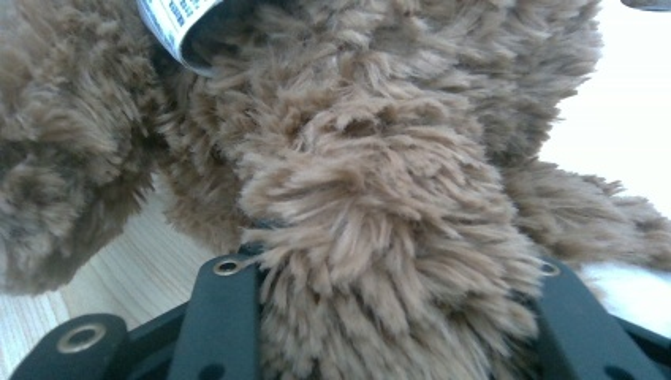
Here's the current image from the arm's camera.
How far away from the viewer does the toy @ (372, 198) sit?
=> approximately 2.8 inches
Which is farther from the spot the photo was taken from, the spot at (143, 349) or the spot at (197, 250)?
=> the spot at (197, 250)
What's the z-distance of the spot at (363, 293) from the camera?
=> approximately 2.5 inches
